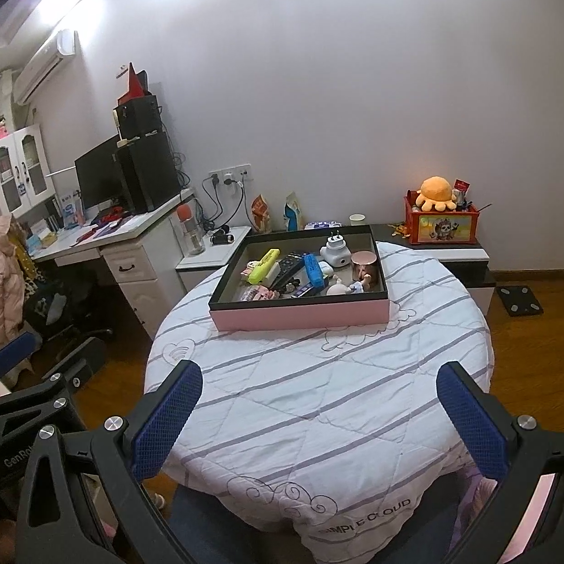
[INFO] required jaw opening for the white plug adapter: 55 millimeters.
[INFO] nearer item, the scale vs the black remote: The black remote.
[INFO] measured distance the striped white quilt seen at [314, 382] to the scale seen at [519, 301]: 1549 millimeters.
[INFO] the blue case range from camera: 502 millimeters.
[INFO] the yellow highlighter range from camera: 506 millimeters.
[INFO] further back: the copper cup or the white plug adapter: The white plug adapter.
